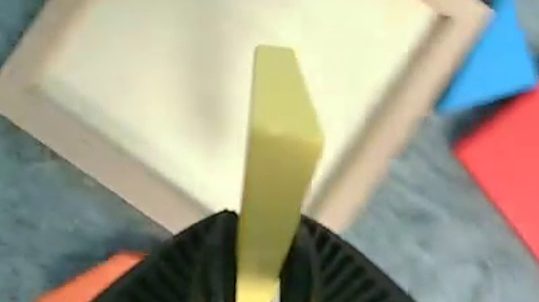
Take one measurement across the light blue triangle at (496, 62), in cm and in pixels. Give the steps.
Actual size ≈ 2.3 cm
Endpoints: (473, 50), (537, 83)
Size in pixels = sqrt((537 - 473)^2 + (83 - 50)^2) = 72 px
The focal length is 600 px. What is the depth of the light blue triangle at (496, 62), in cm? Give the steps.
Depth = focal length * actual size / size in pixels = 600 * 2.3 / 72 = 19.2 cm
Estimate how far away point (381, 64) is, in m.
0.20
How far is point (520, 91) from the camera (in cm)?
20.2
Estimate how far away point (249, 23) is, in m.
0.20
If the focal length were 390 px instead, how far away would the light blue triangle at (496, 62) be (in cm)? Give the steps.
Depth = focal length * actual size / size in pixels = 390 * 2.3 / 72 = 12.5 cm
